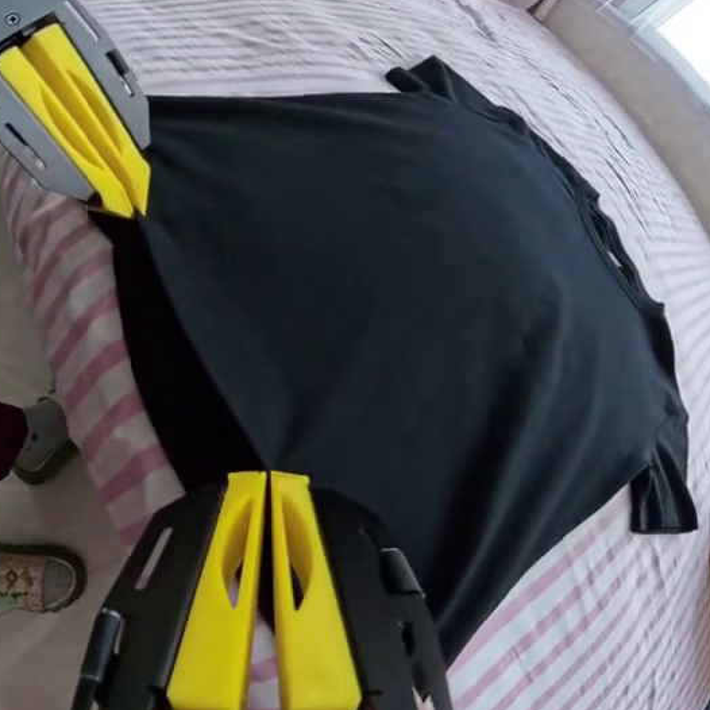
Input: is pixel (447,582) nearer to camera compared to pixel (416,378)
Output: yep
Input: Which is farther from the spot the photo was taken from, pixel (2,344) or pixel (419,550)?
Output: Pixel (2,344) is further away.
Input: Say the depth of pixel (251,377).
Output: I'd estimate 224mm.
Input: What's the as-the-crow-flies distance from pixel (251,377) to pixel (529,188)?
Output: That's roughly 461mm.
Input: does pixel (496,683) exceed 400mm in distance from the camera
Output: nope
